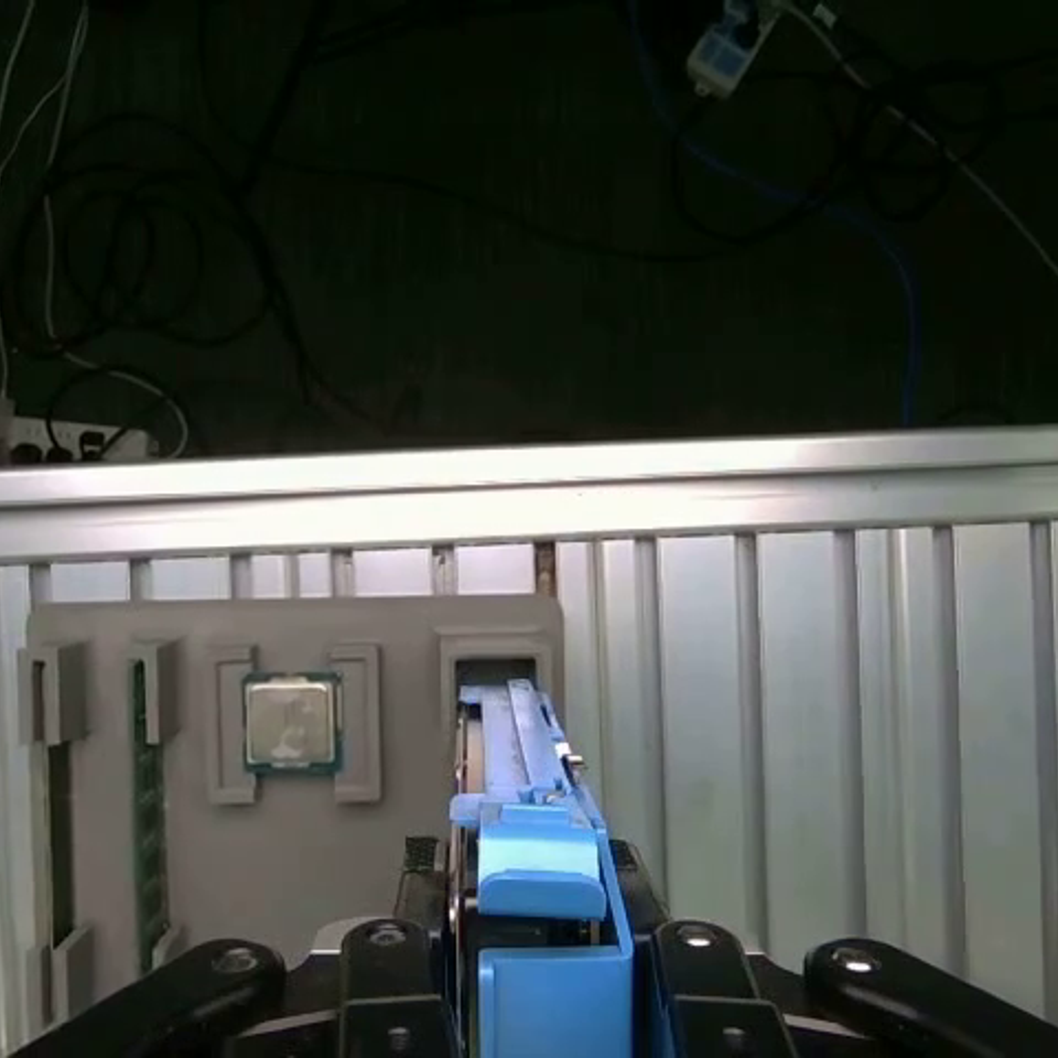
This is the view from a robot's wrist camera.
<question>Estimate the processor chip's real width, not how big it looks in the image.</question>
<answer>1.4 in.</answer>
<question>Distance of the disk at (516, 750) relative to the processor chip at (289, 721)?</question>
<answer>6.0 in.</answer>
<question>Along the viewing direction, how far away is the grey tray?</question>
<answer>13.3 in.</answer>
